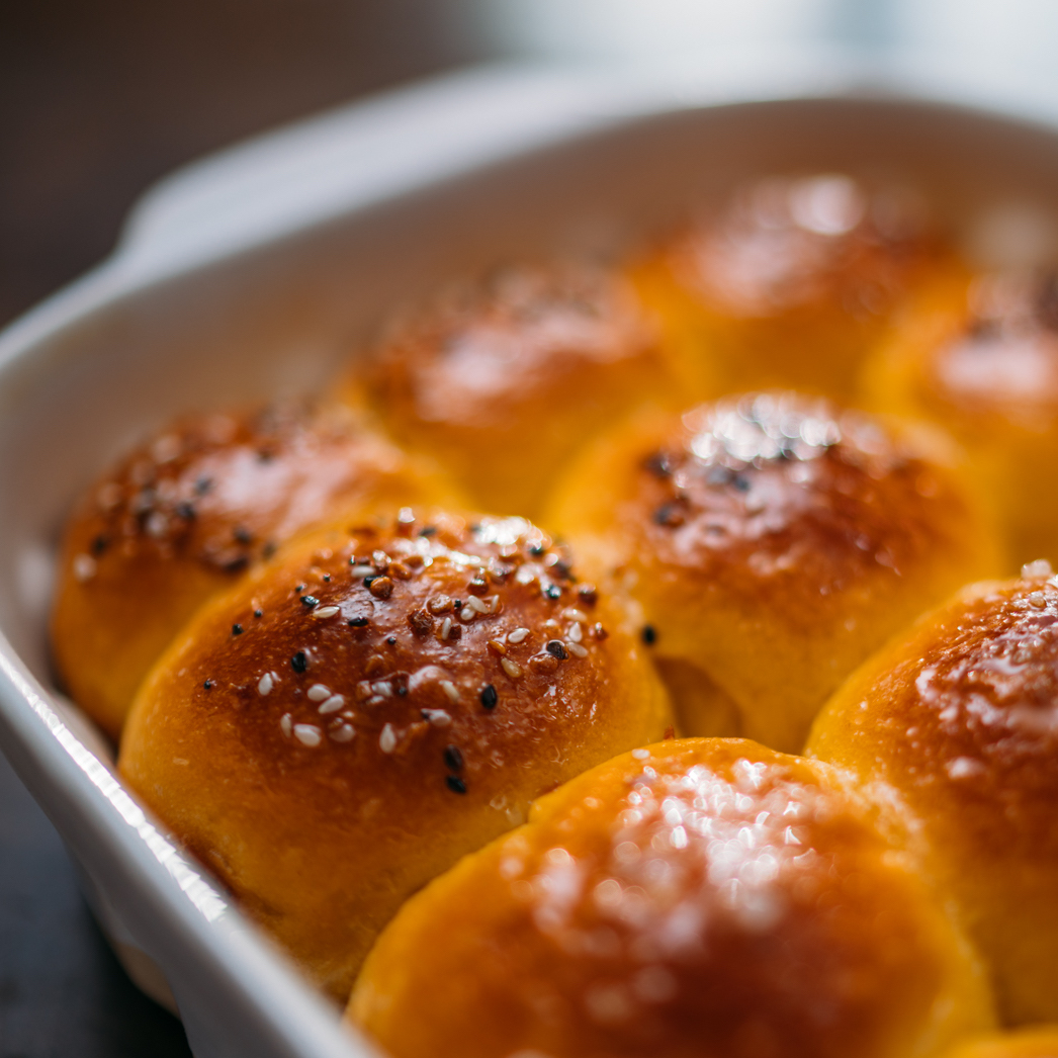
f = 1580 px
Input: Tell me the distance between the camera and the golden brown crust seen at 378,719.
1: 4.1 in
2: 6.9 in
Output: 2
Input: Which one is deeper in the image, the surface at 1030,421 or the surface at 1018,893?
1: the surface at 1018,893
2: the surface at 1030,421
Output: 2
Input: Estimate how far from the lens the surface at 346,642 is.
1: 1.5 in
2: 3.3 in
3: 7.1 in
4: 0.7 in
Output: 3
